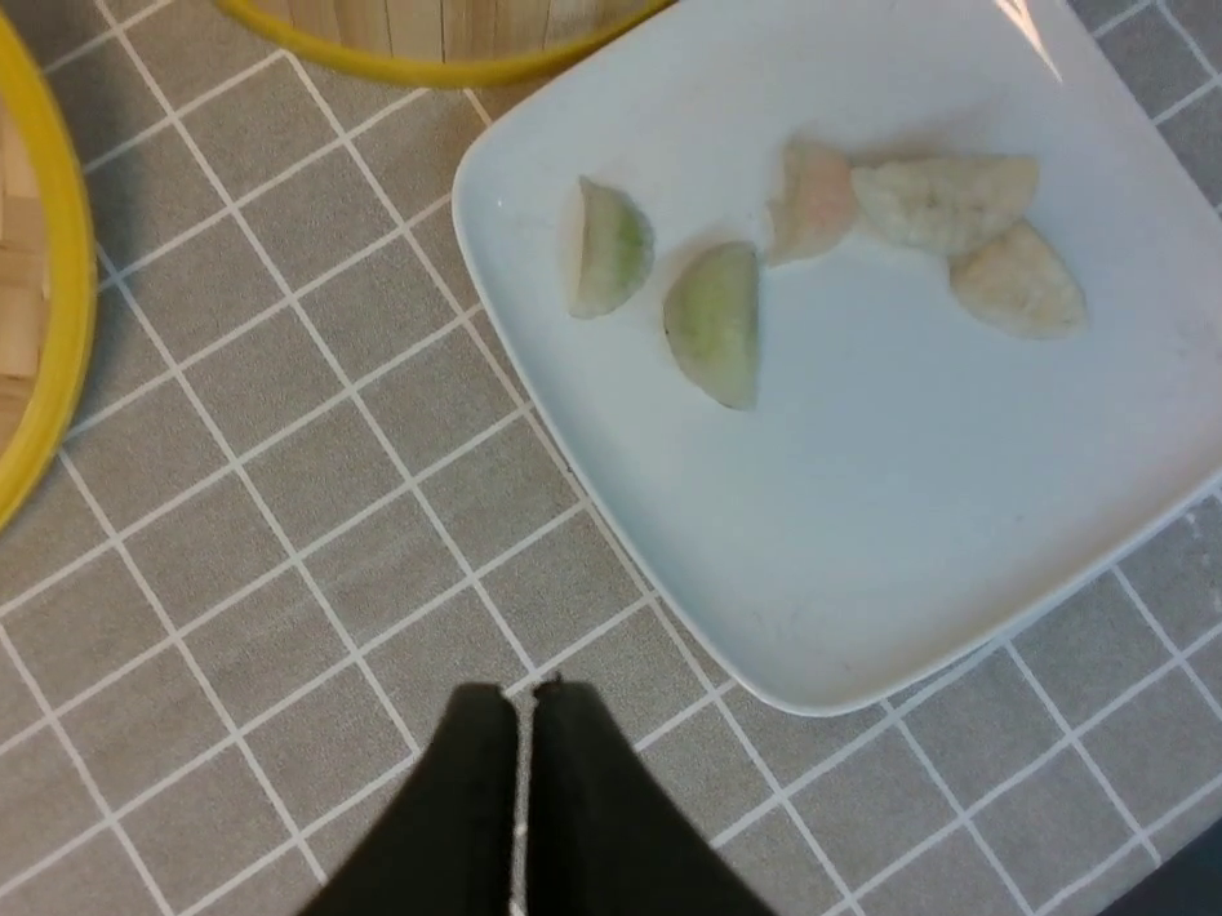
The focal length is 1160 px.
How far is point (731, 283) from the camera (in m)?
0.397
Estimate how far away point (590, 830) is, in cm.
8.6
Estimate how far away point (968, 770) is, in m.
0.398
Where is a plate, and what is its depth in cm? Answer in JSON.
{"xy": [860, 524], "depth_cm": 40.4}
